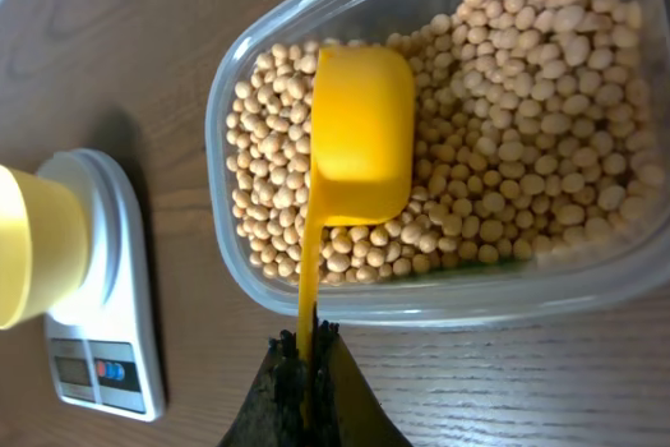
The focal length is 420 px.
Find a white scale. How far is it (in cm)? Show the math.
Position in the image: (104, 364)
Edges: (77, 149), (110, 413)
Size in pixels = √((110 − 77)² + (413 − 149)²) = 266 px
Actual size ≈ 21.7 cm
Depth = focal length × actual size / size in pixels = 420 × 21.7 / 266 = 34.3 cm
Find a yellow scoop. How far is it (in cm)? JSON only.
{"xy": [365, 83], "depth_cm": 12.5}
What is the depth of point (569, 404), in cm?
16.1
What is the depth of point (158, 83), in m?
0.319
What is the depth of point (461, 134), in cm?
14.2
